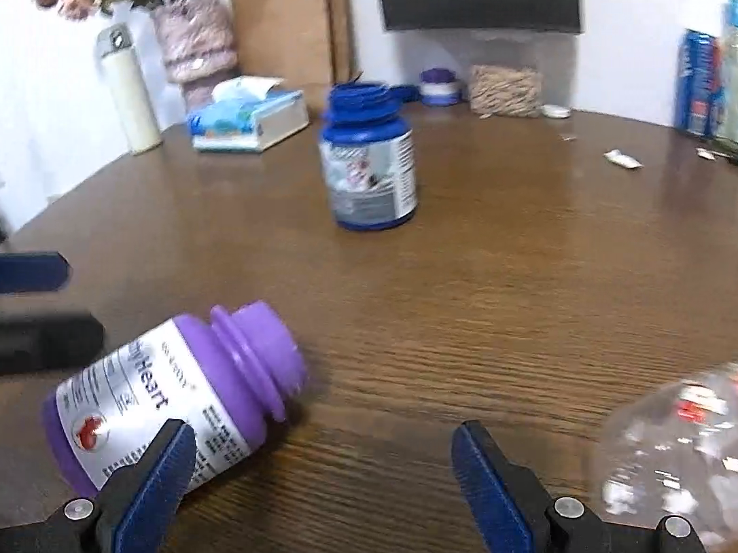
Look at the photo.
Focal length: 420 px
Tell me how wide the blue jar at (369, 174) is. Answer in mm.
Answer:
61 millimetres
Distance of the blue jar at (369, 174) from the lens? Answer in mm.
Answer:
263 millimetres
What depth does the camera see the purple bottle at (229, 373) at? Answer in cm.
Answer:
14.2 centimetres
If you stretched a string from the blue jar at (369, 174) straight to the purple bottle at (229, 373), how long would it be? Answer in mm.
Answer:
177 millimetres
